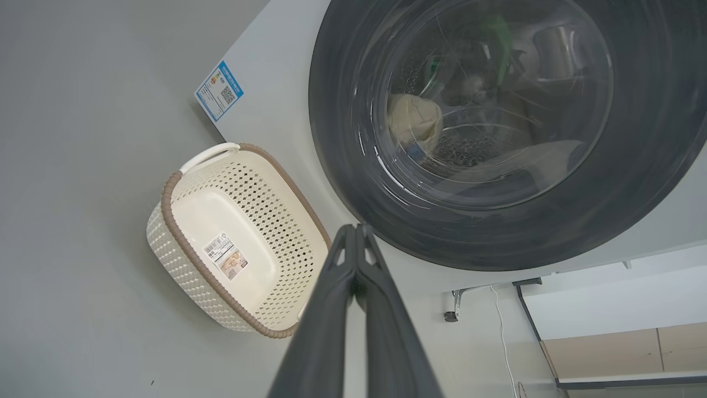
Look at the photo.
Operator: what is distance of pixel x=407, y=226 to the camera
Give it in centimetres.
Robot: ~44.7 cm
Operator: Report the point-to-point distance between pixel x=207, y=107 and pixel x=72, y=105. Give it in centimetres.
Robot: ~20.7 cm
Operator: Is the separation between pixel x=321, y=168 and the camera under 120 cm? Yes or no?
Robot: yes
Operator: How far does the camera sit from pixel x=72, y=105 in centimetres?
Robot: ~39.6 cm
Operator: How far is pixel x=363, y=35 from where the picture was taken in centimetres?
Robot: ~36.5 cm
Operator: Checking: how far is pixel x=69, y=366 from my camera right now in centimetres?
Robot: ~29.7 cm
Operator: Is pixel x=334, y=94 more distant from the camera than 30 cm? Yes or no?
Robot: yes
